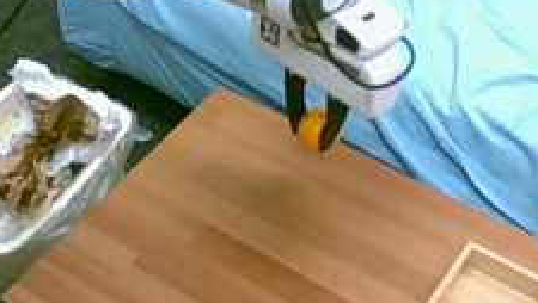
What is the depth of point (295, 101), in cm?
113.1
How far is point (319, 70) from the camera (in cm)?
105.8
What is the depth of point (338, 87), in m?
1.046
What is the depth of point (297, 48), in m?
1.071
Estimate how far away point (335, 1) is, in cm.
89.2
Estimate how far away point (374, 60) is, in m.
0.981
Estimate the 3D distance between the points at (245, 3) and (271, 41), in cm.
19.6
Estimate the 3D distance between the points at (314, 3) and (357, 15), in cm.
12.0
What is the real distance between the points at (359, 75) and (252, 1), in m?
0.175
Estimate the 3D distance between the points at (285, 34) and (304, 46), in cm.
3.0
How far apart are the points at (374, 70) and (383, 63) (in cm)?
1.4
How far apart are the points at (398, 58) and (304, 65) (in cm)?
11.8
